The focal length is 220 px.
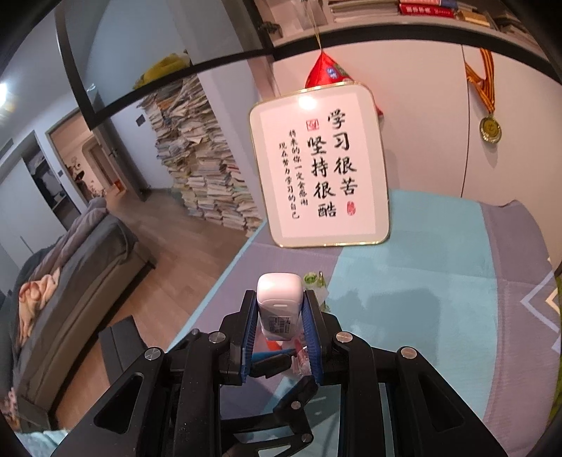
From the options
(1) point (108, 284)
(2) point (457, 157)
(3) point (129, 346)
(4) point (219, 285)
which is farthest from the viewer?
(1) point (108, 284)

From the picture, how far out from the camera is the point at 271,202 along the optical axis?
34.2 cm

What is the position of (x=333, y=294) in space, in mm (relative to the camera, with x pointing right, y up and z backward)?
(72, -72, -273)

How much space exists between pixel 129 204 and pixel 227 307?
11.823 ft

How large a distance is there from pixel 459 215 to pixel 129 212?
11.329ft

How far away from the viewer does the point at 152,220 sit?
1.998 m

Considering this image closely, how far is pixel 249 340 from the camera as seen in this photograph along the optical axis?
83 mm

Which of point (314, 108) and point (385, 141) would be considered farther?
point (385, 141)

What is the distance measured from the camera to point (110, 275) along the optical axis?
108.0 centimetres

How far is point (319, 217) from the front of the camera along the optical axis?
322mm

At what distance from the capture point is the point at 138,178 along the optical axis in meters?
2.817

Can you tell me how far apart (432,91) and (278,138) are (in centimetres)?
39.4

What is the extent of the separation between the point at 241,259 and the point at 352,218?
199 millimetres

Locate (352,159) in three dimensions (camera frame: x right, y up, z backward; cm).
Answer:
(10.1, 11.3, -27.5)

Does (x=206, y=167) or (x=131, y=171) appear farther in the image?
(x=131, y=171)

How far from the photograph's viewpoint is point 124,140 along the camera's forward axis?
2.256 meters

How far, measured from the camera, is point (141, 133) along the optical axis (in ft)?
6.087

